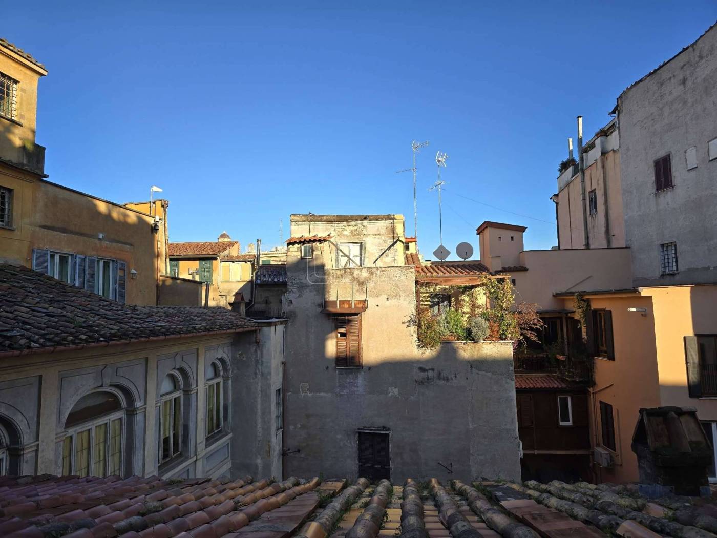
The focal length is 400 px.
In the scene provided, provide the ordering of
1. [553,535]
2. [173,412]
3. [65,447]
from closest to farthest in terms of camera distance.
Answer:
[553,535] < [65,447] < [173,412]

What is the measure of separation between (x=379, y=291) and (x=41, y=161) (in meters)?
10.5

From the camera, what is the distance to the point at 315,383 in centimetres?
1394

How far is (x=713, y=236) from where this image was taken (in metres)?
15.2

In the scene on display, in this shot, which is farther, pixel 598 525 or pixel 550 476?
pixel 550 476

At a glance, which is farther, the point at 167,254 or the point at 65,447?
the point at 167,254

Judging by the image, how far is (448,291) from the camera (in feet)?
48.5

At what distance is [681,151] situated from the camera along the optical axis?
53.7 ft

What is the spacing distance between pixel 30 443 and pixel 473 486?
701 cm

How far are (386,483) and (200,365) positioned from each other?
5638mm

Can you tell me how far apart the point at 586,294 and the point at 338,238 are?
10138 millimetres

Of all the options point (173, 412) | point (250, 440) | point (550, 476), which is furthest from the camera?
point (550, 476)

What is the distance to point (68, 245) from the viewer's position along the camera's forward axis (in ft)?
36.2

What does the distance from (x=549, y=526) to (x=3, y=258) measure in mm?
11666

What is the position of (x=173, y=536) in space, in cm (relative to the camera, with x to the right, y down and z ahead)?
(-151, 219, 330)

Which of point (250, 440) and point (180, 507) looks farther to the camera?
point (250, 440)

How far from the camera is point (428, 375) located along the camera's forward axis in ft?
43.6

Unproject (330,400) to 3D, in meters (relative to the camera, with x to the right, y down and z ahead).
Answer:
(-0.98, 4.53, 13.81)

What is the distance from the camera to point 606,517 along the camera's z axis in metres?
3.84

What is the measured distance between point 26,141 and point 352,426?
12634 millimetres

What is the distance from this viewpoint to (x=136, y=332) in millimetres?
6617

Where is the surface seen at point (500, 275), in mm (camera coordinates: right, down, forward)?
(4793, 234, 13617)

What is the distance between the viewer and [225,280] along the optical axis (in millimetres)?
24516
